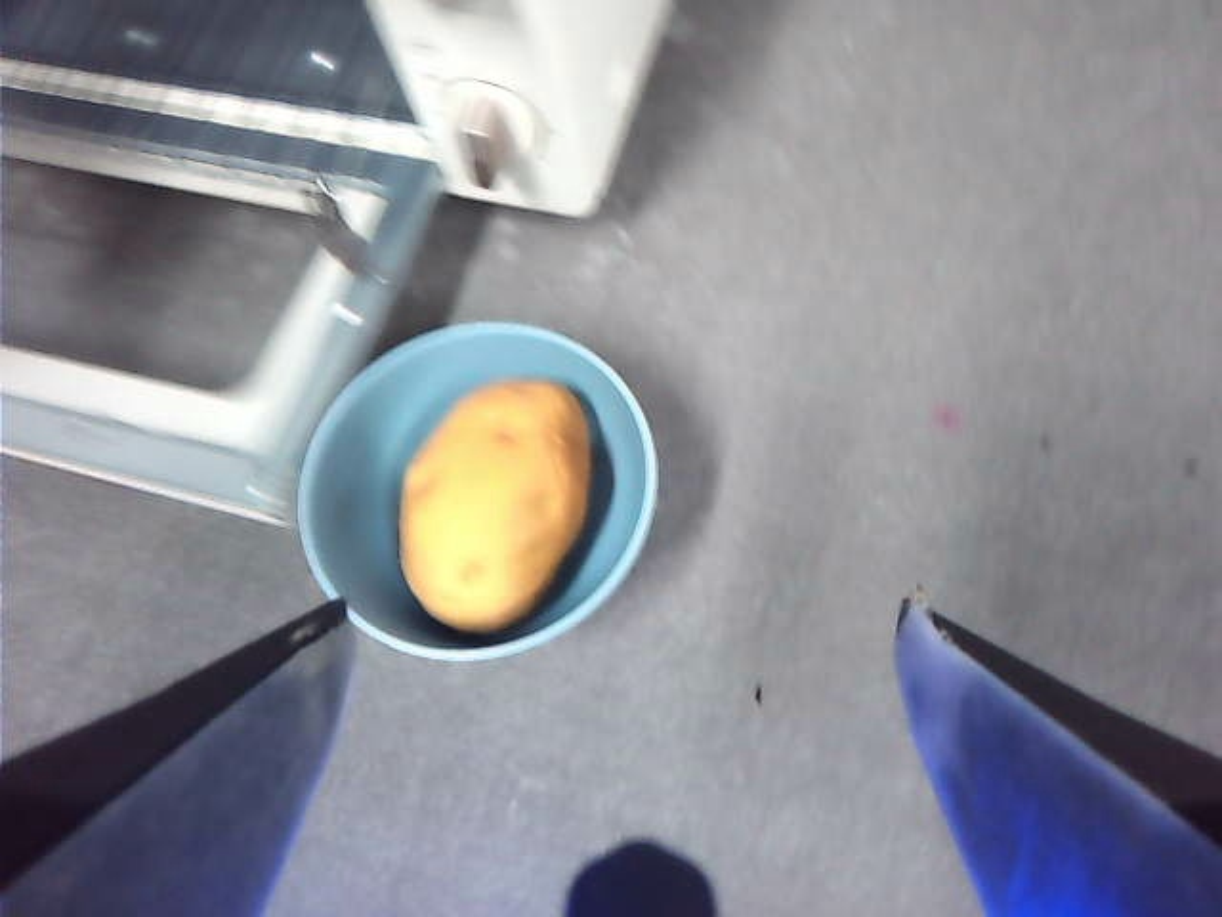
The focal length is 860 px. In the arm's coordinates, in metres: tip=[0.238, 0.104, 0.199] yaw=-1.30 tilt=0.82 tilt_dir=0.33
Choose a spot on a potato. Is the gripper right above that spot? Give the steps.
Potato: at (499, 478)
Where the gripper would land: (652, 758)
Offset right in the picture ≈ -0.050 m
Offset up in the picture ≈ 0.081 m
Picture right, in the arm's axes = (cos(yaw), sin(yaw)) = (cos(-1.30), sin(-1.30)) = (0.267, -0.964)
Picture up, in the arm's axes = (-sin(yaw), cos(yaw)) = (0.964, 0.267)
Move = offset right · picture right + offset up · picture up = -0.050 · (0.267, -0.964) + 0.081 · (0.964, 0.267) = (0.065, 0.070) m
Target = tip + move = (0.238, 0.104) + (0.065, 0.070) = (0.303, 0.174) m
Length of the move = √(0.065² + 0.070²) = 0.096 m
Lined up (within 0.02 m)? 0.096 ≥ 0.02, so no
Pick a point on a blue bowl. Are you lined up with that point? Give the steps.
Blue bowl: at (367, 438)
Where the gripper would land: (652, 758)
Offset right in the picture ≈ -0.106 m
Offset up in the picture ≈ 0.107 m
Picture right, in the arm's axes = (cos(yaw), sin(yaw)) = (cos(-1.30), sin(-1.30)) = (0.267, -0.964)
Picture up, in the arm's axes = (-sin(yaw), cos(yaw)) = (0.964, 0.267)
Move = offset right · picture right + offset up · picture up = -0.106 · (0.267, -0.964) + 0.107 · (0.964, 0.267) = (0.075, 0.131) m
Target = tip + move = (0.238, 0.104) + (0.075, 0.131) = (0.313, 0.235) m
Length of the move = √(0.075² + 0.131²) = 0.151 m
Lined up (within 0.02 m)? 0.151 ≥ 0.02, so no
